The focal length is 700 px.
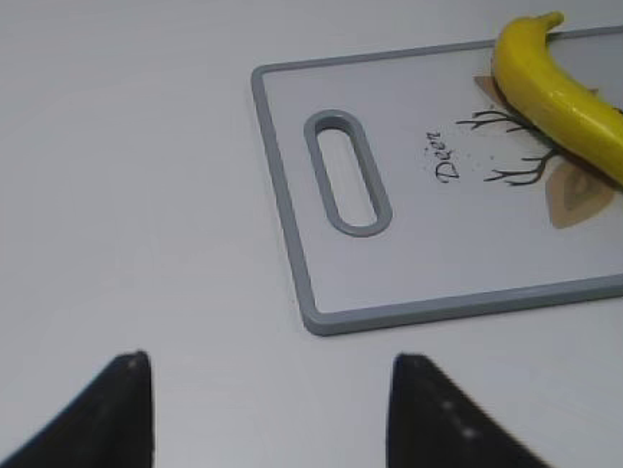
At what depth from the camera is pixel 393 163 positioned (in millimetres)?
462

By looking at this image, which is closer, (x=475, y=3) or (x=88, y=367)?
(x=88, y=367)

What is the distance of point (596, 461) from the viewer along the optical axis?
0.354 metres

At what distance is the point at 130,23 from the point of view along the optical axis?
0.557m

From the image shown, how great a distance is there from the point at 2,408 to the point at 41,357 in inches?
1.24

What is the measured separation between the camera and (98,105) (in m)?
0.496

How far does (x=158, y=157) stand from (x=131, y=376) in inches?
14.79

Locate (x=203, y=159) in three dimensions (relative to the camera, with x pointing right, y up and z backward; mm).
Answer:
(-72, 50, -466)

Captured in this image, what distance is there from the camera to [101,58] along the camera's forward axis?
52.8 cm

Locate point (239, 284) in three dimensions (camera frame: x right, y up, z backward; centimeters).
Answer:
(-4.2, -2.9, -40.6)

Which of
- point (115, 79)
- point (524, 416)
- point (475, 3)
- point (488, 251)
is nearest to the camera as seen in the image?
point (524, 416)

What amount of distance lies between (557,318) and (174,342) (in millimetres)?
210

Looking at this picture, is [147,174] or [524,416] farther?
[147,174]

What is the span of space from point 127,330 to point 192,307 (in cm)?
3.8

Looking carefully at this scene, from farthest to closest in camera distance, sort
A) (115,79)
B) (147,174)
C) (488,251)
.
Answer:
(115,79) → (147,174) → (488,251)

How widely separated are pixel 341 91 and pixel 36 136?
8.49 inches

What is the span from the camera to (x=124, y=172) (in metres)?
0.457

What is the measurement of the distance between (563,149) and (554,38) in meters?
0.118

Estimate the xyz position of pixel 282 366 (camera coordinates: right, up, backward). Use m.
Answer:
(-0.015, -0.070, -0.375)

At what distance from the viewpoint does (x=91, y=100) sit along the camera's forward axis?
1.637 feet

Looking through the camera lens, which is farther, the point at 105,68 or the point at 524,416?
the point at 105,68

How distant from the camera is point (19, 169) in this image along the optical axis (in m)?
0.455

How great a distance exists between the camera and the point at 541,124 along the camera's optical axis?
1.530 ft
